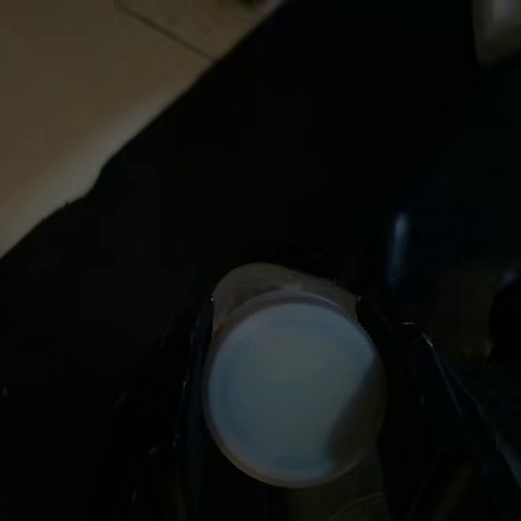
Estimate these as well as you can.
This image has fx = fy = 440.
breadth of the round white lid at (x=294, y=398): 0.035 m
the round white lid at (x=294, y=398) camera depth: 0.086 m
